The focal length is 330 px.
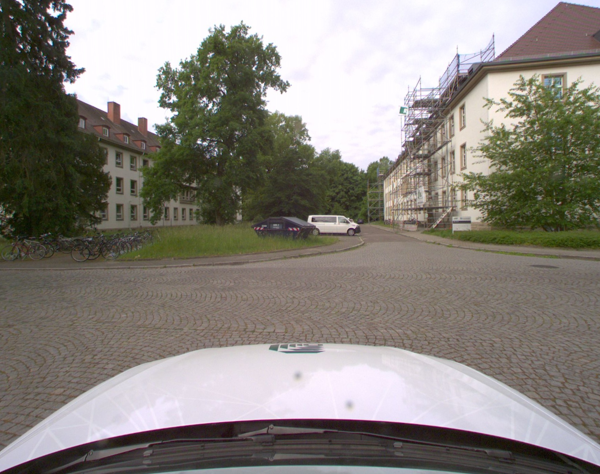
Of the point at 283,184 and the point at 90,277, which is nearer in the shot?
the point at 90,277

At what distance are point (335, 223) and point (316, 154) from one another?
90.0 ft

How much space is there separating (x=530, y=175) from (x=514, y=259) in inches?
316

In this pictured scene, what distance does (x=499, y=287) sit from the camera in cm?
715

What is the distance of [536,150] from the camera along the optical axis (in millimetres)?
19405

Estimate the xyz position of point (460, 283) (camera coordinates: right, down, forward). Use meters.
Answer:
(3.58, 1.00, 7.58)

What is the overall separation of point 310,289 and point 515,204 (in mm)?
15707

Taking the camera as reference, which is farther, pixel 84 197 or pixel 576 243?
pixel 84 197

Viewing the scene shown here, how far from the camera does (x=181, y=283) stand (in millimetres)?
8166

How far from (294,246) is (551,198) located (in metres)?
14.9

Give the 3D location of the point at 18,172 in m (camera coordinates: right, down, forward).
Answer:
(-16.40, -3.73, 18.59)

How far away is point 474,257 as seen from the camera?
12.6 m

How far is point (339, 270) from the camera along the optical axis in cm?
958

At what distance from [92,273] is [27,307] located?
4.72 m

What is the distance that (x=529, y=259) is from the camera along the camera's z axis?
12.1 meters

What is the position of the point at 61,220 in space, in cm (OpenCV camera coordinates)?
(-1503, -101, 2033)

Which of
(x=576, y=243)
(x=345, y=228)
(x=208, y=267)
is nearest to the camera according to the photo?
(x=208, y=267)

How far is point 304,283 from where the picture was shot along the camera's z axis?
25.4 ft

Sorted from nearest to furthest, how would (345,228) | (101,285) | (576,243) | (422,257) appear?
(101,285), (422,257), (576,243), (345,228)

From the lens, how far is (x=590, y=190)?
15685mm

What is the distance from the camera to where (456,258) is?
40.3 feet

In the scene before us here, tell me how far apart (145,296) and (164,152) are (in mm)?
29656

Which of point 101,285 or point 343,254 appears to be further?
point 343,254
